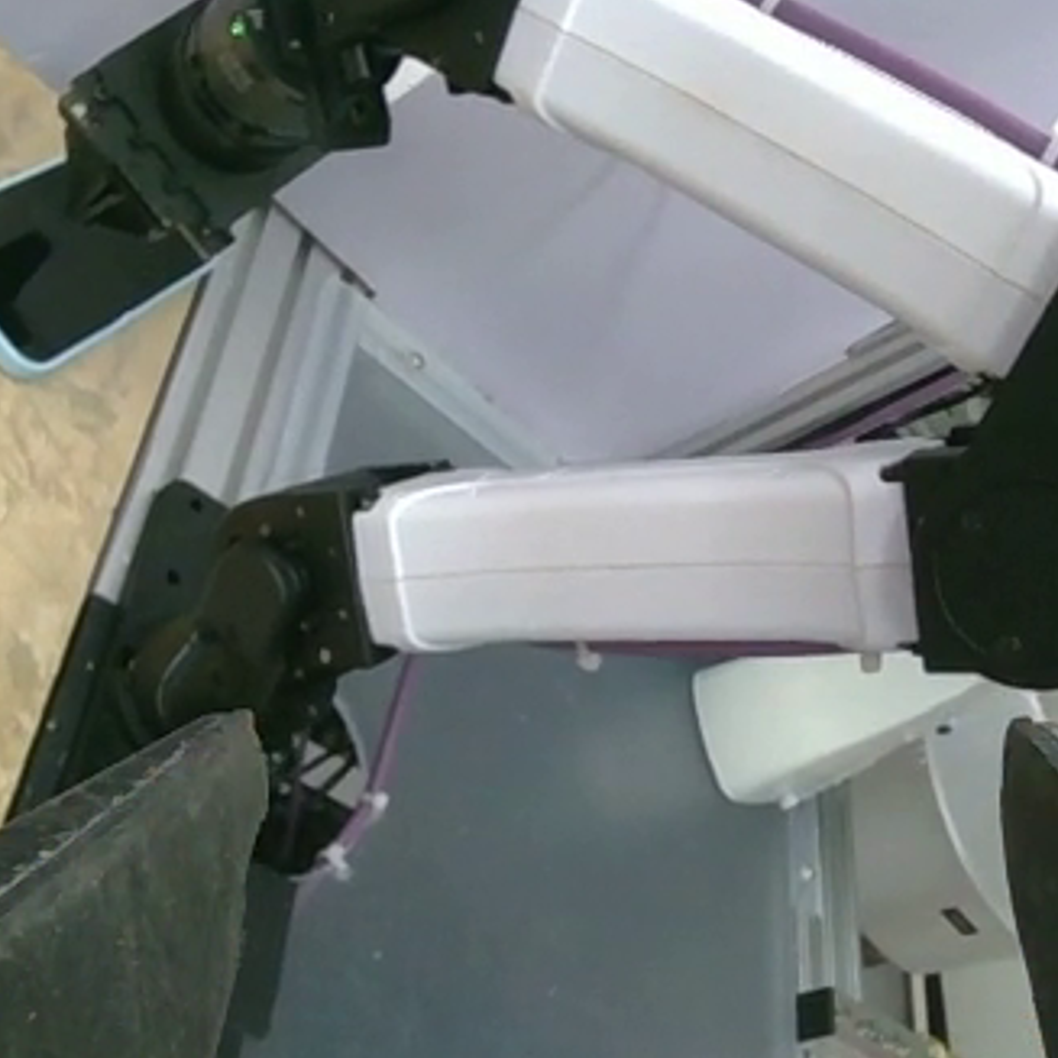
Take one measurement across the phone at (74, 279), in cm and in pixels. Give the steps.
Real span ~ 7.7 cm
Edges: (11, 180), (111, 335)
Apparent span = sqrt((111 - 11)**2 + (335 - 180)**2) = 184 px
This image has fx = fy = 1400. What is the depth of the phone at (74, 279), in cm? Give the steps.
Distance = focal length * real span / apparent span = 1400 * 7.7 / 184 = 58.6 cm
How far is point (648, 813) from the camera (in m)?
0.81
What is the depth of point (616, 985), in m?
0.73
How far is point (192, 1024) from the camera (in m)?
0.12
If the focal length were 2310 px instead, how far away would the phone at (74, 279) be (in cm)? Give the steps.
Distance = focal length * real span / apparent span = 2310 * 7.7 / 184 = 96.7 cm
